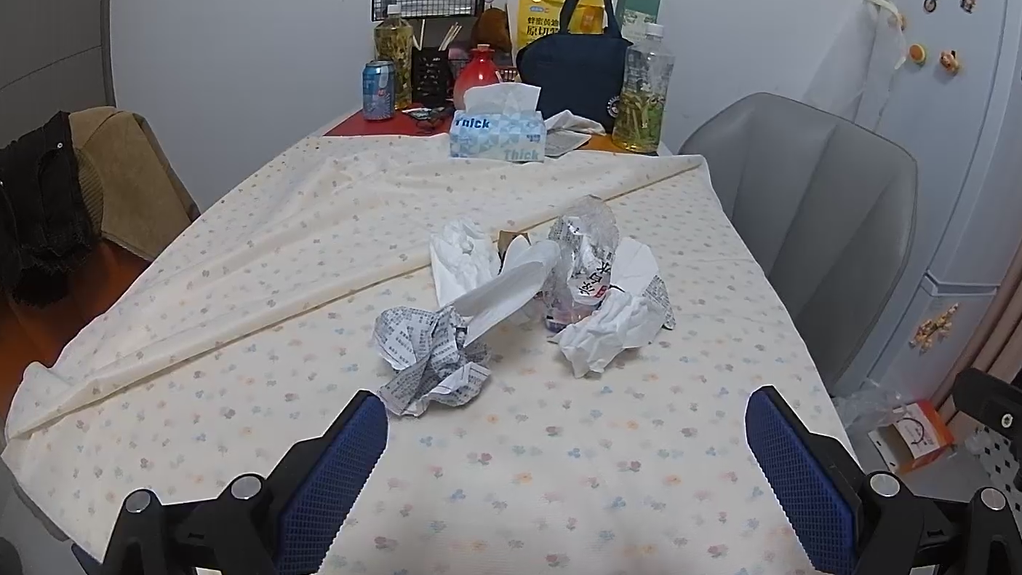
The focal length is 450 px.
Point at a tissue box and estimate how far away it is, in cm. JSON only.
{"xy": [513, 137], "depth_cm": 61.1}
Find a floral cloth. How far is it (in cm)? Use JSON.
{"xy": [558, 545], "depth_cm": 20.2}
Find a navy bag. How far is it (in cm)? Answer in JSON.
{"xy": [578, 72], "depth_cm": 77.8}
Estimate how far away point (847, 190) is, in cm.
65.8
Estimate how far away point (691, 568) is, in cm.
19.4
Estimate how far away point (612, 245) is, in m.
0.299
